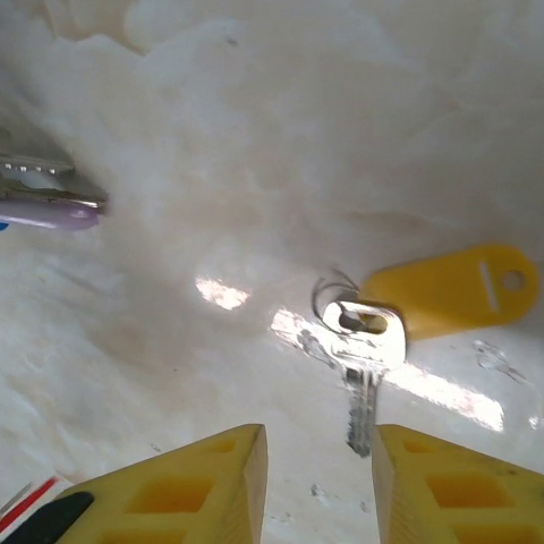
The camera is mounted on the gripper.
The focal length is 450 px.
Tell me the width of the yellow tag at (482, 286) in the real world.
-> 0.021 meters
Could you tell me how long the yellow tag at (482, 286) is in the real world?
[A] 0.057 meters
[B] 0.080 meters
[C] 0.040 meters
-> C
Work out how far the yellow tag at (482, 286) is from the camera's viewpoint.
[A] 0.200 meters
[B] 0.041 meters
[C] 0.070 meters
[D] 0.118 meters
-> D
What's the distance between the yellow tag at (482, 286) and the key at (368, 339)?
[A] 0.025 meters
[B] 0.036 meters
[C] 0.018 meters
-> B
